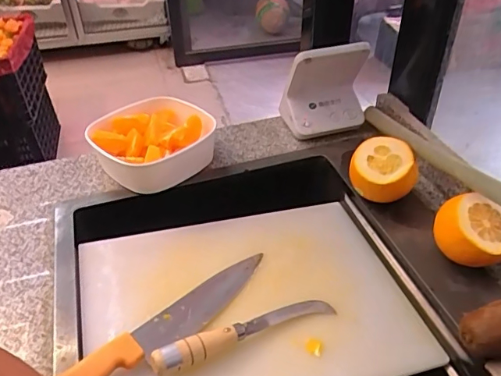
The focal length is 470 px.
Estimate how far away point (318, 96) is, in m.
0.680
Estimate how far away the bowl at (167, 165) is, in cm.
68.8
